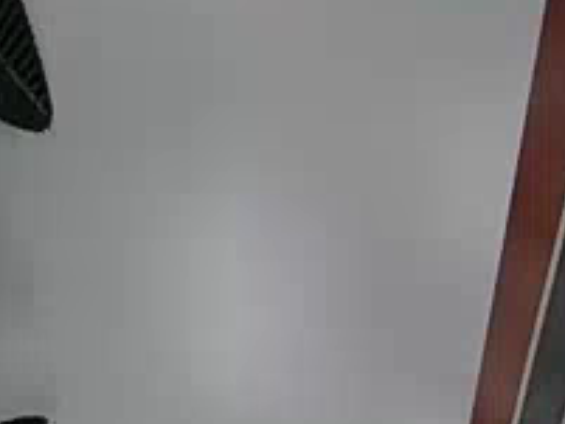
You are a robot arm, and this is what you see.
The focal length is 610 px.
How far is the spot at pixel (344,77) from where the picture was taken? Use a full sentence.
In this image, the depth of the spot at pixel (344,77) is roughly 269 mm.
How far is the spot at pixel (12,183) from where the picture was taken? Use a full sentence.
In this image, the depth of the spot at pixel (12,183) is roughly 180 mm.
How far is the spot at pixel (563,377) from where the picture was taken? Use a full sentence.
In this image, the depth of the spot at pixel (563,377) is roughly 3806 mm.
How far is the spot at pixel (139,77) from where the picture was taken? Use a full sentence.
In this image, the depth of the spot at pixel (139,77) is roughly 200 mm.
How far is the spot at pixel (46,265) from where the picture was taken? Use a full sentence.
In this image, the depth of the spot at pixel (46,265) is roughly 194 mm.
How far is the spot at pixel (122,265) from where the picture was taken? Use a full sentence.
In this image, the depth of the spot at pixel (122,265) is roughly 215 mm.
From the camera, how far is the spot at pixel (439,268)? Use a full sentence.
Measured from the camera, the spot at pixel (439,268) is 386 mm away.
